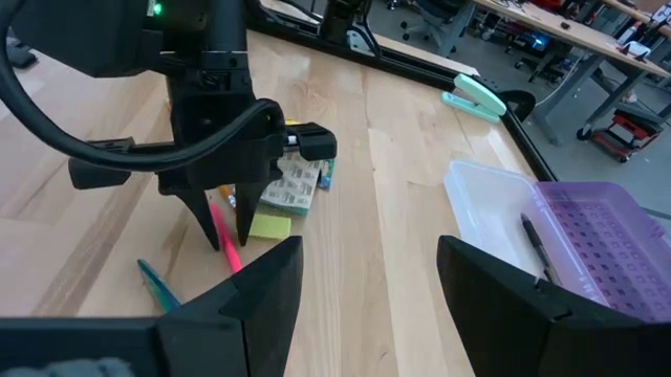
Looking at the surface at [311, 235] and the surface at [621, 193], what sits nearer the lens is the surface at [311, 235].
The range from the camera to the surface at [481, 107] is 63.8 cm.
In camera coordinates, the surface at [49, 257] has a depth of 24.3 cm.
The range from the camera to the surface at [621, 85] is 270.2 cm.
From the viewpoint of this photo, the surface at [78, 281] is 23.9 cm away.
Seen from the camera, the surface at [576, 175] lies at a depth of 245.5 cm.
